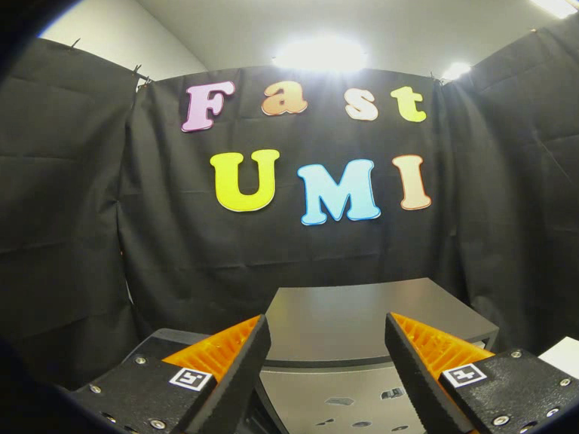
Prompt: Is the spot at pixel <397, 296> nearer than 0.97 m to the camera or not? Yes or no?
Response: yes

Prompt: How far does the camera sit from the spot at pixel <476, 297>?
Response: 0.789 m

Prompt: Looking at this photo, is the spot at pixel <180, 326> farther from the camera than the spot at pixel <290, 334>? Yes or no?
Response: yes

